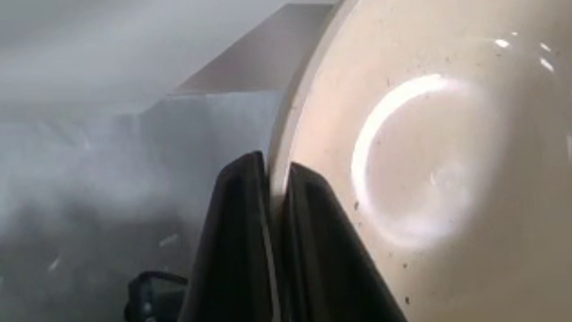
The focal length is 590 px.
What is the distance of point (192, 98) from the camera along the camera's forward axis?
802 millimetres

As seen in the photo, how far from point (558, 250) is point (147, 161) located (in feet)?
2.043

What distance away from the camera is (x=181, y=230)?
2.572 ft

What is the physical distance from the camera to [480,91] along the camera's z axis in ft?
0.650

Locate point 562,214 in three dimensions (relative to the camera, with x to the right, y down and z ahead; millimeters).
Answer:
(92, 18, 205)

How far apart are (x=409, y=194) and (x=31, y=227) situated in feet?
1.964

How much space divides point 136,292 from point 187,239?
0.241 m

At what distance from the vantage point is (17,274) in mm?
668

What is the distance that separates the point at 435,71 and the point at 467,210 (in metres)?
0.048

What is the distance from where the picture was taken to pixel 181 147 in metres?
0.790

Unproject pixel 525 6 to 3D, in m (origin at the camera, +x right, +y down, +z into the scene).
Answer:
(0.071, -0.046, 0.186)

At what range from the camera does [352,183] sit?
0.187m

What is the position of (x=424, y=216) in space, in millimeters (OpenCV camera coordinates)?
(45, 18, 199)

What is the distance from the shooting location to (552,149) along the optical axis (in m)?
0.205

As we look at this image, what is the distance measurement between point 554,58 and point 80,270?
637mm

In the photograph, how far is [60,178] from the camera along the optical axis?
2.301 ft

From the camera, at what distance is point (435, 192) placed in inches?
7.85

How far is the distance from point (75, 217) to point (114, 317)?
0.139 meters
